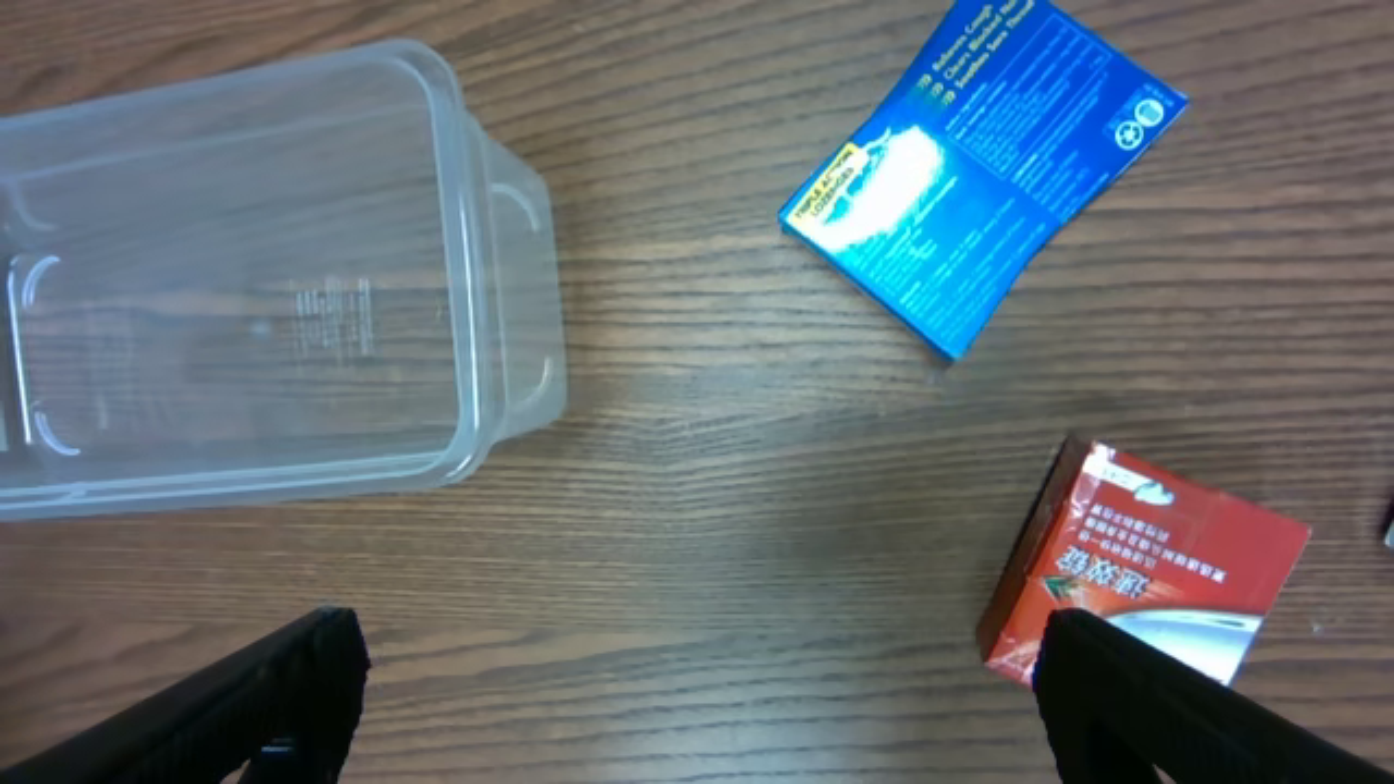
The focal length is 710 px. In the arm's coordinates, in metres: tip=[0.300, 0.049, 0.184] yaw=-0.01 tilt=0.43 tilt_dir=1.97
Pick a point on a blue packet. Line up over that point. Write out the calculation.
Blue packet: pixel (1024, 112)
Spot straight below the gripper: (778, 458)
Error right in the image ≈ 0.083 m
Error up in the image ≈ 0.122 m
Image right, in the arm's axes = (cos(yaw), sin(yaw)) = (cos(-0.01), sin(-0.01)) = (1.000, -0.010)
Image up, in the arm's axes = (-sin(yaw), cos(yaw)) = (0.010, 1.000)
Move = error right * image right + error up * image up = 0.083 * (1.000, -0.010) + 0.122 * (0.010, 1.000) = (0.084, 0.121) m
Target = tip + move = (0.300, 0.049) + (0.084, 0.121) = (0.384, 0.170) m
Distance to move = sqrt(0.084^2 + 0.121^2) = 0.147 m
Lined up to begin with (within 0.02 m)? 0.147 >= 0.02, so no
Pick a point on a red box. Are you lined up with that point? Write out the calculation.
Red box: pixel (1148, 552)
Spot straight below the gripper: (778, 458)
Error right in the image ≈ 0.122 m
Error up in the image ≈ -0.023 m
Image right, in the arm's axes = (cos(yaw), sin(yaw)) = (cos(-0.01), sin(-0.01)) = (1.000, -0.010)
Image up, in the arm's axes = (-sin(yaw), cos(yaw)) = (0.010, 1.000)
Move = error right * image right + error up * image up = 0.122 * (1.000, -0.010) + (-0.023) * (0.010, 1.000) = (0.122, -0.024) m
Target = tip + move = (0.300, 0.049) + (0.122, -0.024) = (0.422, 0.025) m
Distance to move = sqrt(0.122^2 + (-0.024)^2) = 0.124 m
Lined up (within 0.02 m)? 0.124 >= 0.02, so no
